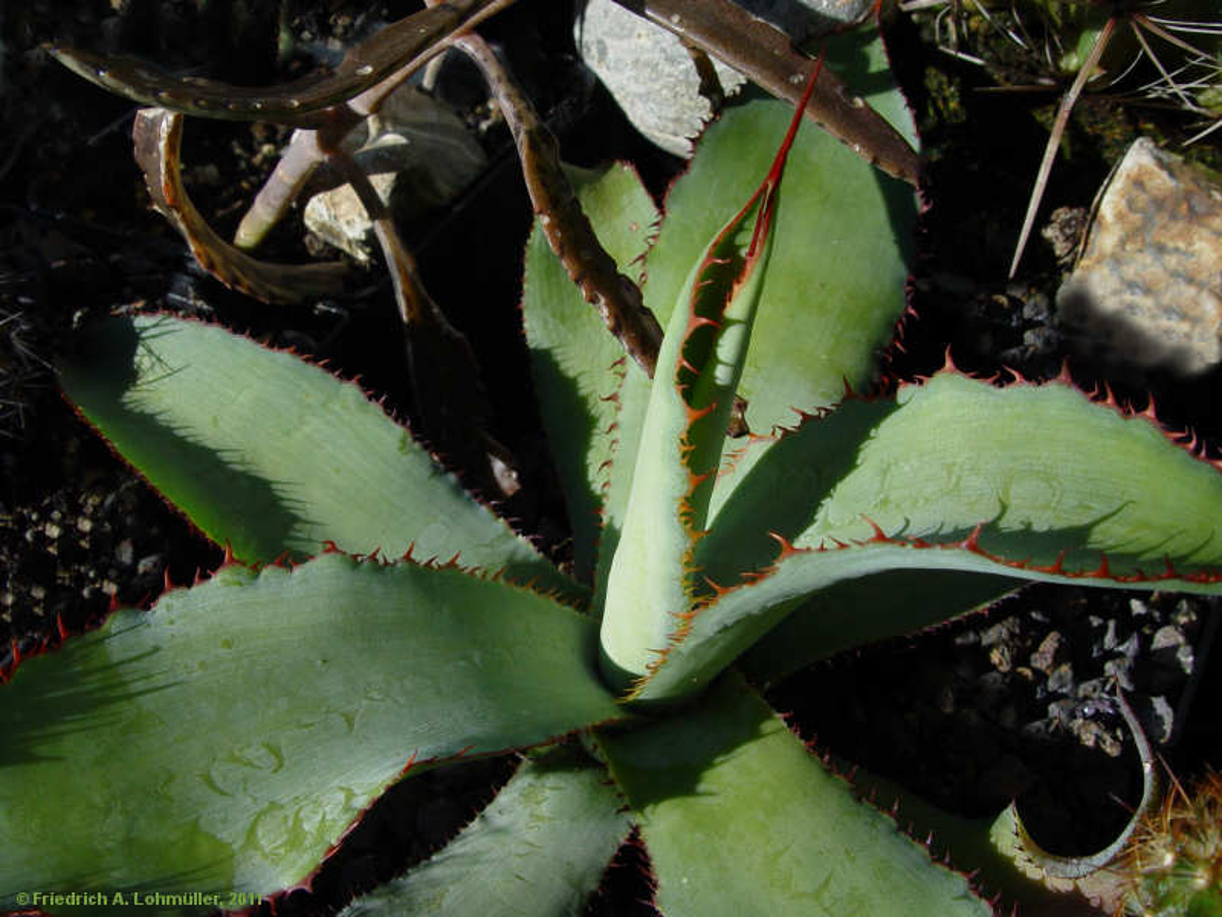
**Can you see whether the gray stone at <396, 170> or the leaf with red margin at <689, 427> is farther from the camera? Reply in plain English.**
Seen from the camera, of the gray stone at <396, 170> and the leaf with red margin at <689, 427> the further one is the gray stone.

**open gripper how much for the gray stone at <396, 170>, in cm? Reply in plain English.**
In reality, the gray stone at <396, 170> is 4.6cm wide.

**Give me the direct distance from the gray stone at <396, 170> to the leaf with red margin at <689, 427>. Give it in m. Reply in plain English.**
The real-world distance between the gray stone at <396, 170> and the leaf with red margin at <689, 427> is approximately 0.251m.

